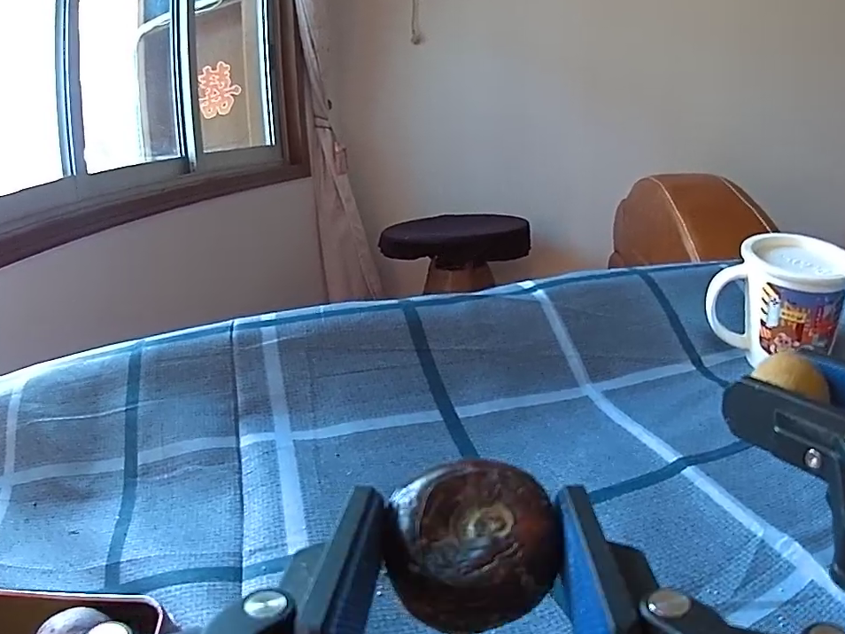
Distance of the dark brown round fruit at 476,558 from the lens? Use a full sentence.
From where the picture was taken, the dark brown round fruit at 476,558 is about 103 mm away.
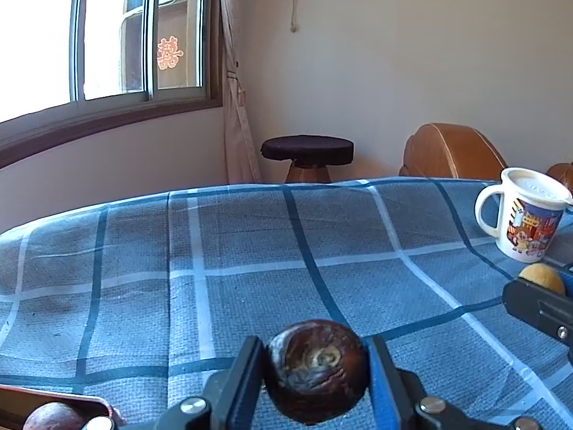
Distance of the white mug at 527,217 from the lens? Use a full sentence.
From where the picture was taken, the white mug at 527,217 is about 311 mm away.
